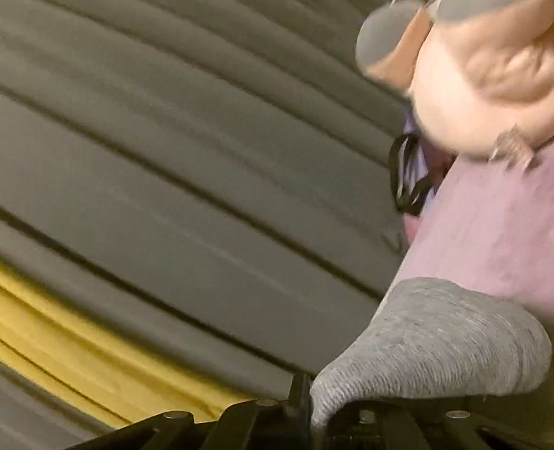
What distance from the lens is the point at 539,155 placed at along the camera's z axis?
13.70 inches

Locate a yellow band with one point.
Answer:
(32, 321)

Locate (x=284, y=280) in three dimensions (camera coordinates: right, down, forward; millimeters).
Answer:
(21, 150, 1112)

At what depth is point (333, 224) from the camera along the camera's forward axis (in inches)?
44.94

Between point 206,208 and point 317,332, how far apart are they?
457 millimetres

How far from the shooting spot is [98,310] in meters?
0.995

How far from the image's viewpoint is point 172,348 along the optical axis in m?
1.034

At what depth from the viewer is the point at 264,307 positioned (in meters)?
1.098

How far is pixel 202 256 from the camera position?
1.069m

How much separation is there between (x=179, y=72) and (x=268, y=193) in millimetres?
423

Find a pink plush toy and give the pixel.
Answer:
(503, 72)

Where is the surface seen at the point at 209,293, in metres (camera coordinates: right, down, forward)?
(-0.179, 0.177, 1.069)

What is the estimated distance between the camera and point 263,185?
1.104m

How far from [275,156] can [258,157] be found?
0.047 m

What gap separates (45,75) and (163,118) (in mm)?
433

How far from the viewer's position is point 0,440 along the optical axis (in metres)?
0.897
